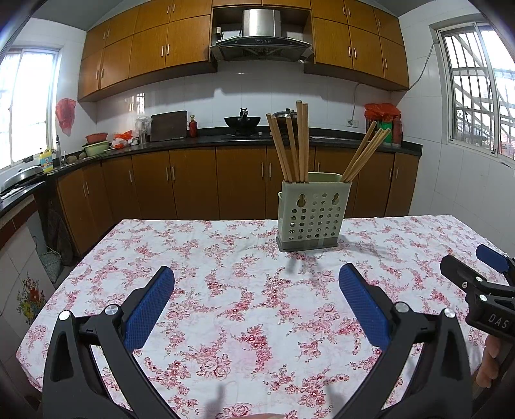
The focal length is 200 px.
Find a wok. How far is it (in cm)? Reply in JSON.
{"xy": [242, 122], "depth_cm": 146.7}
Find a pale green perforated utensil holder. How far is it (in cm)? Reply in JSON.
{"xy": [311, 215], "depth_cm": 35.3}
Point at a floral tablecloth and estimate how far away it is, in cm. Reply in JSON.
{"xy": [225, 290], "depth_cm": 28.4}
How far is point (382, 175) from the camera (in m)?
1.491
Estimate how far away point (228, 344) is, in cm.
19.7
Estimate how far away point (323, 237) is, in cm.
38.0
